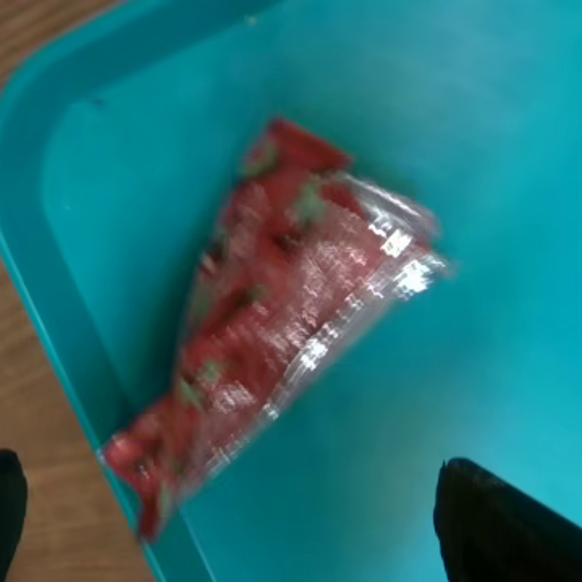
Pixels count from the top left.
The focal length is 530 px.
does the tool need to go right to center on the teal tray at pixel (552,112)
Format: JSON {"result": true}
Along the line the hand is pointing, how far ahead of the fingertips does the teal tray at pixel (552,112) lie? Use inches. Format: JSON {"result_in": 3.5}
